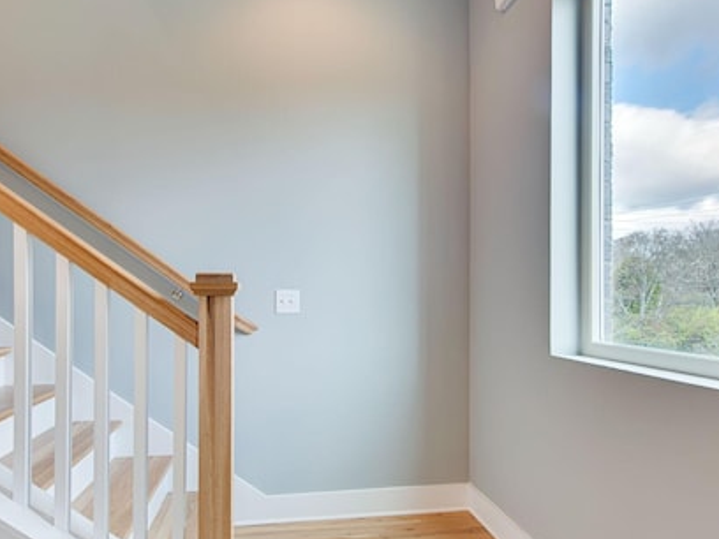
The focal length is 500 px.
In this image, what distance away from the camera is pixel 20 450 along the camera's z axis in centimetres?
116

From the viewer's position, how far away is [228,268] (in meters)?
2.38

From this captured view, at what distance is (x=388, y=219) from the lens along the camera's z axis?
8.32ft

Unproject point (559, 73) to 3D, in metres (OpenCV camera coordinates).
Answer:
(0.73, -0.72, 1.97)

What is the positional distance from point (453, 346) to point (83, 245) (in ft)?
6.10

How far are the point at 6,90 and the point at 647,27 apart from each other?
2579 mm

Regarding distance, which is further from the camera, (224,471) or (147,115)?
(147,115)

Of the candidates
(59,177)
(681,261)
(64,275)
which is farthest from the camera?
(59,177)

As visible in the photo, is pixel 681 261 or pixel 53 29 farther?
pixel 53 29

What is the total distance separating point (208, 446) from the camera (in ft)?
4.04

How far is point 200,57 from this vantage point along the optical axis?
2.40 m

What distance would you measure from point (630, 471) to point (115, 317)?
2.13m

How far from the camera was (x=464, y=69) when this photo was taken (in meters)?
2.63

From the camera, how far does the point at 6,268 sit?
2.21 m

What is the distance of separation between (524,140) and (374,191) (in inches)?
28.6

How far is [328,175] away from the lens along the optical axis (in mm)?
2484

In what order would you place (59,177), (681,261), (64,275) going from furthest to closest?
1. (59,177)
2. (681,261)
3. (64,275)

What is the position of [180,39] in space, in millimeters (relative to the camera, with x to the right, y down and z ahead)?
(-854, -1082, 2384)

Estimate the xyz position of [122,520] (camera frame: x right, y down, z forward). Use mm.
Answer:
(-819, 867, 1618)

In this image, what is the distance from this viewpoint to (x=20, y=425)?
1.15m

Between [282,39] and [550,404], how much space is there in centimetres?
202

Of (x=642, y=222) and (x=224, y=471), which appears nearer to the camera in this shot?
(x=224, y=471)

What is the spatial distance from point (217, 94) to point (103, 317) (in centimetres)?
152
